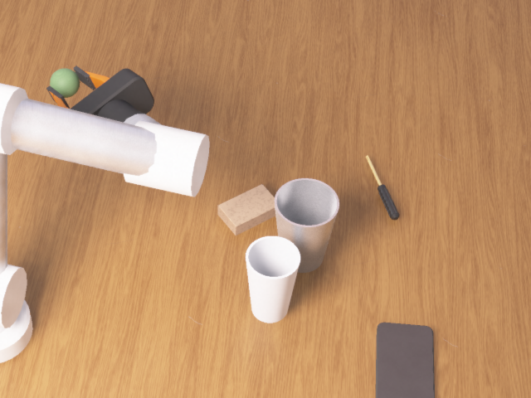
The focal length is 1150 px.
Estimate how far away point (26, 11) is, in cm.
191.3
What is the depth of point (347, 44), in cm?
188.6
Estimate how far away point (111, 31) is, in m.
1.886
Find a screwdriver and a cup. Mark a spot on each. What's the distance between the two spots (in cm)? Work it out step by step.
Screwdriver: at (385, 195), depth ≈ 165.3 cm
Cup: at (271, 264), depth ≈ 150.2 cm
Offset across the image ≈ 18.8 cm
Depth offset = 165.3 - 150.2 = 15.1 cm
Distance = sqrt(offset across the image^2 + depth offset^2) = sqrt(18.8^2 + 15.1^2) = 24.1 cm
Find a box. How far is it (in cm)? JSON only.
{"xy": [247, 210], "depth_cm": 161.4}
